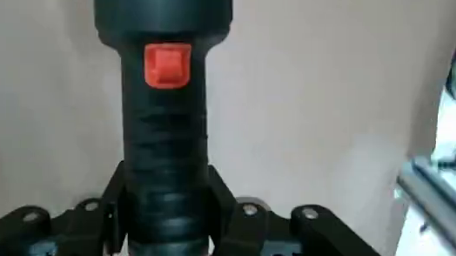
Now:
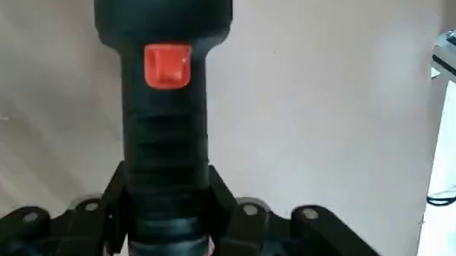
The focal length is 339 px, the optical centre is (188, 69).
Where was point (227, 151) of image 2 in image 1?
hidden
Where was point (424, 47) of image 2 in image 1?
[391, 163]
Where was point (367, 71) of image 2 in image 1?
[336, 175]
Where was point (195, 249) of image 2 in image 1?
moved
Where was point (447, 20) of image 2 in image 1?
[415, 143]
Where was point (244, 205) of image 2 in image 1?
on the gripper
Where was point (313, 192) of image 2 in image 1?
out of view
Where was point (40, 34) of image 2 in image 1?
[37, 72]
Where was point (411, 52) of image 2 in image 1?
[379, 165]
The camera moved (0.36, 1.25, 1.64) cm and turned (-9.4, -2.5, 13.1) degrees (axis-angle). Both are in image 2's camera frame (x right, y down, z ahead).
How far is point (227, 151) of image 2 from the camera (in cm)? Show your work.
In image 1: hidden, so can't triangulate
Estimated depth: about 40.8 cm
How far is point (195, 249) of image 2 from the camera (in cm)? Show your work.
In image 1: it moved, so can't triangulate
Estimated depth: about 12.1 cm
